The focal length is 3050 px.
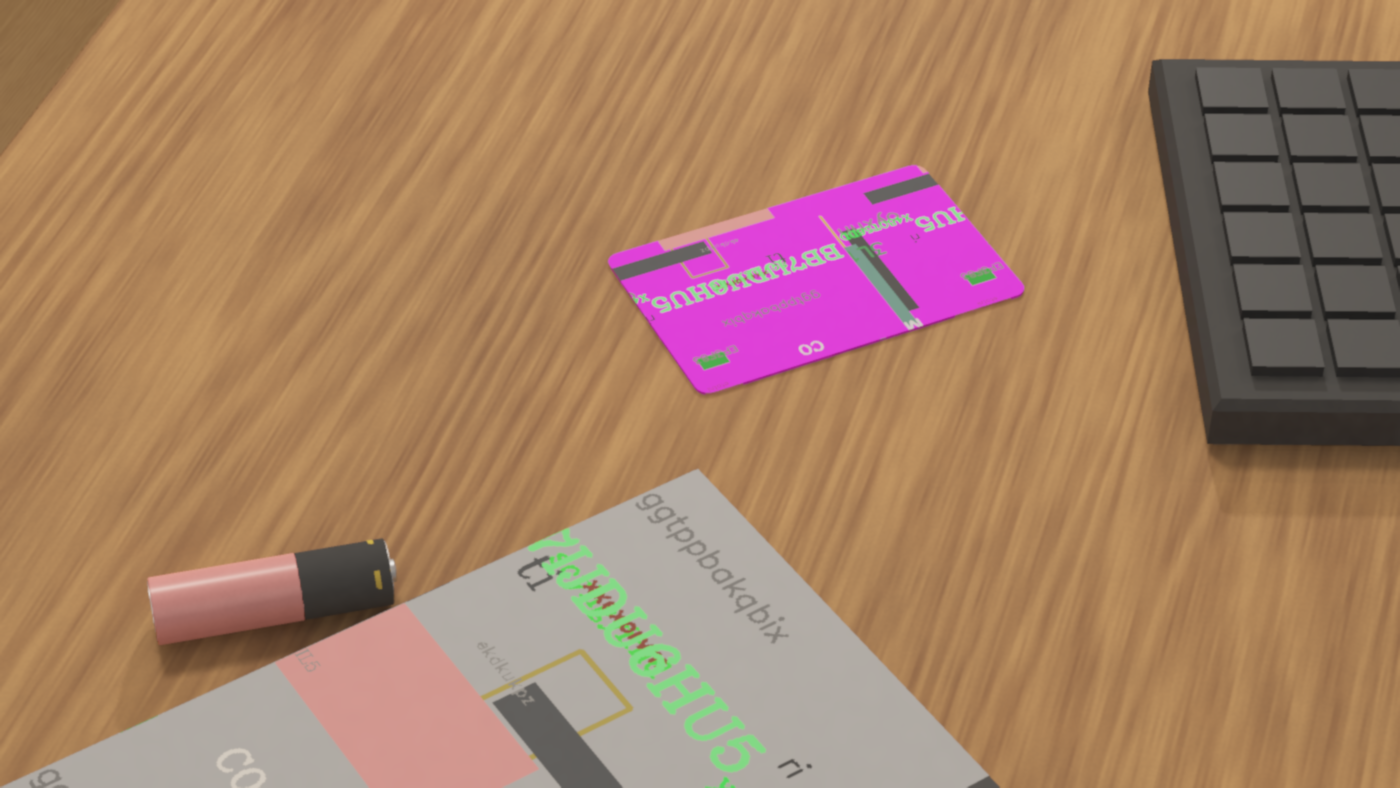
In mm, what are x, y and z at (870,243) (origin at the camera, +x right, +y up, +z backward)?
(41, 36, -735)

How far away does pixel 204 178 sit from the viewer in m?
0.752

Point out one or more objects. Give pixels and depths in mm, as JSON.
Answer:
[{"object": "battery", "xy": [272, 591], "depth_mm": 633}]

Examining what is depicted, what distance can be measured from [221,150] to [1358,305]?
0.919ft

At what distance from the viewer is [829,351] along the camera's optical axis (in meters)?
0.706

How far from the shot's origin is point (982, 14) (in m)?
0.806

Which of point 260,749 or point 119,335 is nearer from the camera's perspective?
point 260,749

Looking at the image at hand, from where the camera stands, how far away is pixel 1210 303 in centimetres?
70.0

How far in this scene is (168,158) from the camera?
758 mm

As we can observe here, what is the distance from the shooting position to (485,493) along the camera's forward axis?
0.672 m

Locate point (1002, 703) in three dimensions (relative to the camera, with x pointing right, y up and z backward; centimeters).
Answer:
(6.2, -6.4, -62.8)

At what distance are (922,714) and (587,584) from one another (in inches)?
2.90

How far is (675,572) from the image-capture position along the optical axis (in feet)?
2.017

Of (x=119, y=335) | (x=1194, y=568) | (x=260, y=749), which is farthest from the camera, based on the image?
(x=119, y=335)

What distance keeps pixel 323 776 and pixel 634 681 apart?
2.48 inches

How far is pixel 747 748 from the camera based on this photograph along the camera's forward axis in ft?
1.905

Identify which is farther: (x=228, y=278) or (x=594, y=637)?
(x=228, y=278)

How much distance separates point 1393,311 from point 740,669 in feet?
0.633
